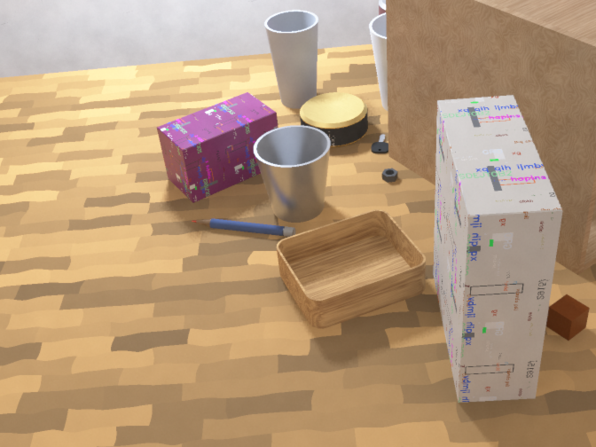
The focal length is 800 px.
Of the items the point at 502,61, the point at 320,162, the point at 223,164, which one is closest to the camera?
the point at 502,61

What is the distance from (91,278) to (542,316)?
1.517ft

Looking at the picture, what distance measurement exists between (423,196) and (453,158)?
29.6 cm

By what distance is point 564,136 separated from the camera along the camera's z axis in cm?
71.8

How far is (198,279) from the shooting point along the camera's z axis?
822 millimetres

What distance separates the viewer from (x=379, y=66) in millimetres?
1016

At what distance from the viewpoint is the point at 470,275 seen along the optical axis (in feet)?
1.913

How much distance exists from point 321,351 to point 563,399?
0.693ft

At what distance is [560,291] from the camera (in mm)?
764

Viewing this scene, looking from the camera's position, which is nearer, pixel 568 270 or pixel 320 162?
pixel 568 270

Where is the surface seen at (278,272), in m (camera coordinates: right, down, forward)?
(-0.020, 0.050, 0.820)

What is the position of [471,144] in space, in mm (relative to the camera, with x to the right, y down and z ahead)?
(134, -61, 620)

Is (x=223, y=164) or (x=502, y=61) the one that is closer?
(x=502, y=61)

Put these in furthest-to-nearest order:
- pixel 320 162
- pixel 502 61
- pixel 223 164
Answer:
pixel 223 164 > pixel 320 162 > pixel 502 61

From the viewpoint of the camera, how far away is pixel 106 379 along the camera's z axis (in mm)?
726

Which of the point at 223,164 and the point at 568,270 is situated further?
the point at 223,164

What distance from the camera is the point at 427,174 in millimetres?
919

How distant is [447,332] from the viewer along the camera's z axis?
712 mm

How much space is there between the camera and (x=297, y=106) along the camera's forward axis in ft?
3.541

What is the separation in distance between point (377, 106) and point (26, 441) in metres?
0.615

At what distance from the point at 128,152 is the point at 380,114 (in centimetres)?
33.1

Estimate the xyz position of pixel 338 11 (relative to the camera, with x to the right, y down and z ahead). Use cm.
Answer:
(7.0, -36.5, 138.7)

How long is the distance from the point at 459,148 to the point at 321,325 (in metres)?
0.228
